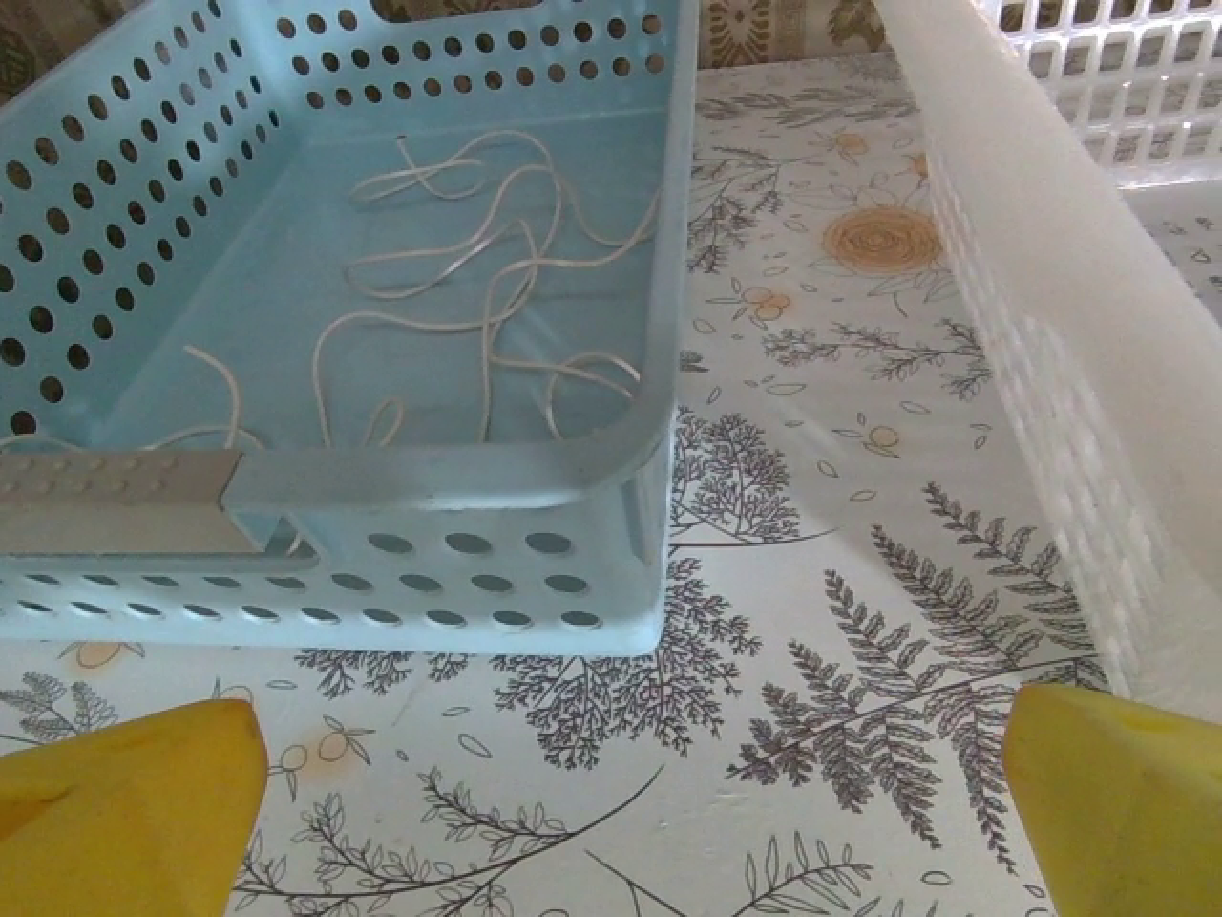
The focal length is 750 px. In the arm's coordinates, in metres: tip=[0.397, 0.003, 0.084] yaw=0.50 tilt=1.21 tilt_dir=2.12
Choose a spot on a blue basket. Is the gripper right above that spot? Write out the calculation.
Blue basket: at (459, 545)
Going straight down, the gripper lands at: (674, 875)
Gap right in the picture: about -0.031 m
Gap up in the picture: about 0.040 m
Picture right, in the arm's axes = (cos(yaw), sin(yaw)) = (cos(0.50), sin(0.50)) = (0.878, 0.479)
Picture up, in the arm's axes = (-sin(yaw), cos(yaw)) = (-0.479, 0.878)
Move = gap right * picture right + gap up * picture up = -0.031 * (0.878, 0.479) + 0.040 * (-0.479, 0.878) = (-0.046, 0.020) m
Target = tip + move = (0.397, 0.003) + (-0.046, 0.020) = (0.351, 0.023) m
Length of the move = sqrt((-0.046)^2 + 0.020^2) = 0.050 m
Lined up (within 0.02 m)? 0.050 >= 0.02, so no
